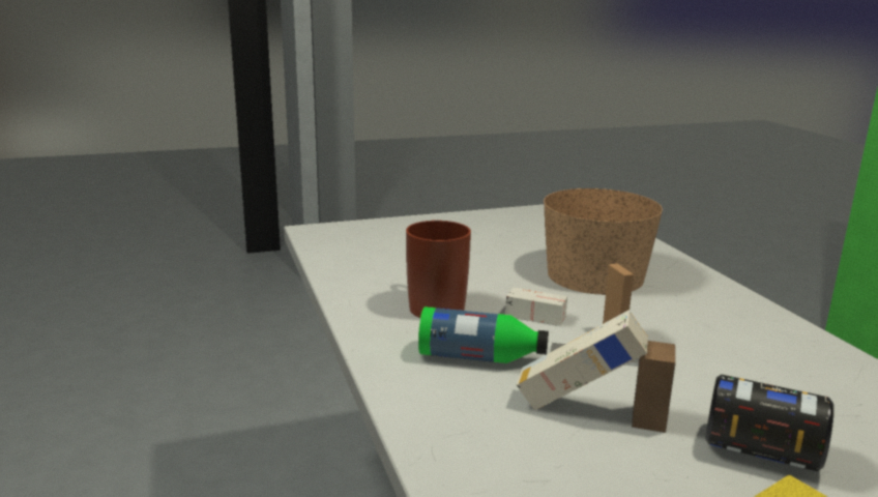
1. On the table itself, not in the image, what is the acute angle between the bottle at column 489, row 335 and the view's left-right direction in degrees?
11 deg
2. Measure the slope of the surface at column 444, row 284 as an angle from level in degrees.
87 deg
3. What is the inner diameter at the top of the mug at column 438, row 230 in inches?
3 inches
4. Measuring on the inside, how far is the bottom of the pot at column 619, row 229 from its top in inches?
5 inches
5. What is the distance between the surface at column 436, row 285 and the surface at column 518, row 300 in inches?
5 inches
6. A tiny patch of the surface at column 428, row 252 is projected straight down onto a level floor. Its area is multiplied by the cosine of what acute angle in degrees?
89 deg
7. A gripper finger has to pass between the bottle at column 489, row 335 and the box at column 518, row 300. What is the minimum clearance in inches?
4 inches
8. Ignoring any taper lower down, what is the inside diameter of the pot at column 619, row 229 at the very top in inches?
7 inches
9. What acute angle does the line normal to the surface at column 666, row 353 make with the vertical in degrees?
0 deg
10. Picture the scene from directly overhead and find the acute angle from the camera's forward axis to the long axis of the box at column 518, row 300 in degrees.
69 deg
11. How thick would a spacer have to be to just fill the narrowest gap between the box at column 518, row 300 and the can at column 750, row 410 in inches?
11 inches
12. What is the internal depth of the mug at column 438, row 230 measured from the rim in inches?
5 inches
